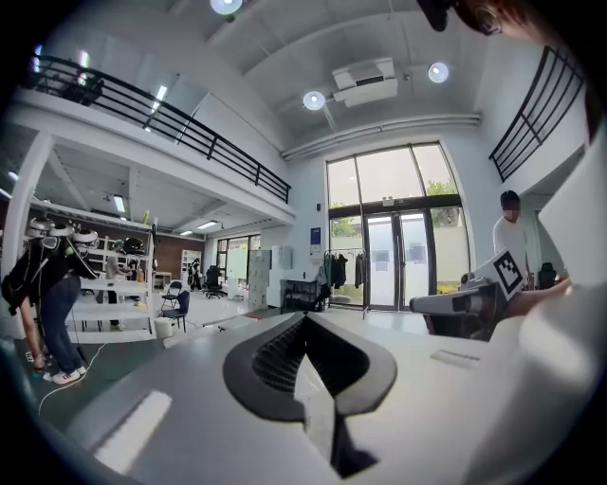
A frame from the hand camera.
Input: As seen in the photo, which lies farther from the camera: pixel (211, 329) or pixel (431, 205)?
Output: Pixel (431, 205) is the more distant one.
Input: How far is pixel (361, 118) from where the picture was taken?
Output: The depth is 3.26 m.
Input: Judging from the image, how far is pixel (211, 329) from pixel (404, 147)?
Output: Estimated: 5.32 m.
Input: What's the depth of pixel (256, 166) in this frame?
Output: 3.33 m from the camera.
Input: Estimate the camera's range to pixel (234, 157).
Output: Approximately 2.75 m.
Input: Say the depth of pixel (404, 147).
Output: Approximately 3.10 m.
